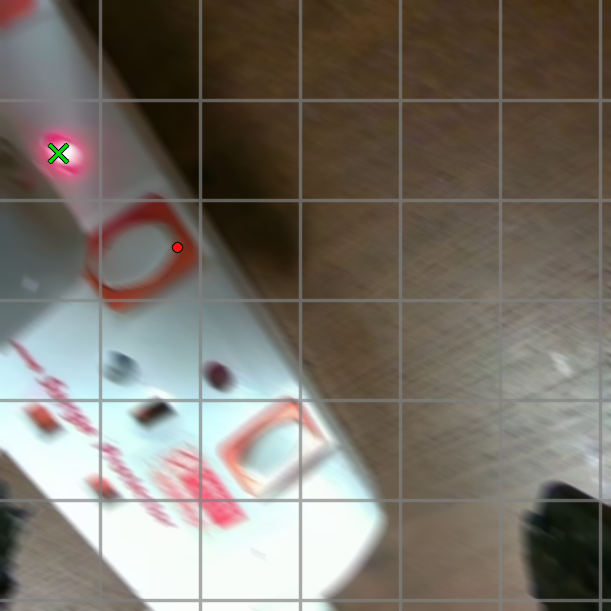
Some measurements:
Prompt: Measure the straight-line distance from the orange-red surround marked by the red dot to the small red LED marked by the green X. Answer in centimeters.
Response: 2.8 cm

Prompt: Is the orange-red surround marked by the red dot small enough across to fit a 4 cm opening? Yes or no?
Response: yes

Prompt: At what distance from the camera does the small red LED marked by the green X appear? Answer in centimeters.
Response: 10.3 cm

